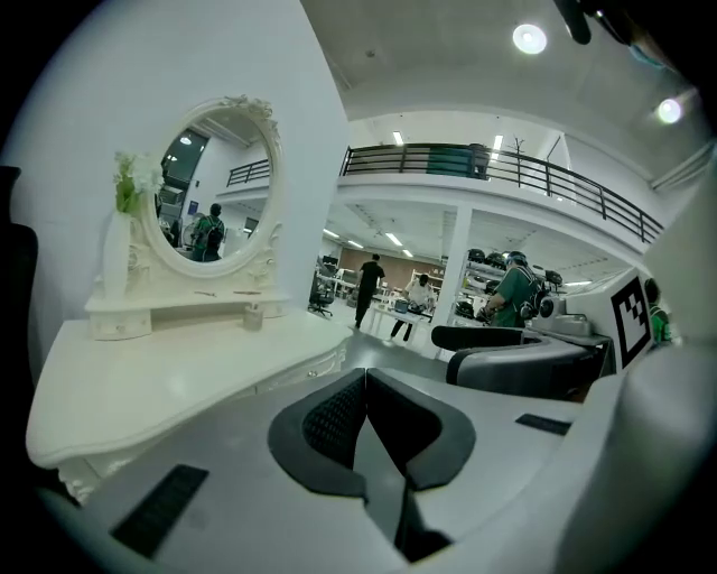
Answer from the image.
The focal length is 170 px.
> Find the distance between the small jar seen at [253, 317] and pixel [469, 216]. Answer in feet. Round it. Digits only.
9
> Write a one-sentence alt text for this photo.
A wide-angle view past a gripper's black jaws shows a white dressing table against a wall, with people in a large workspace beyond it.
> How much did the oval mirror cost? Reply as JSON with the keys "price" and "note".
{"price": null, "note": "The photo doesn't show what the mirror cost."}
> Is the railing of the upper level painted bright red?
No, the railing is dark, close to black.
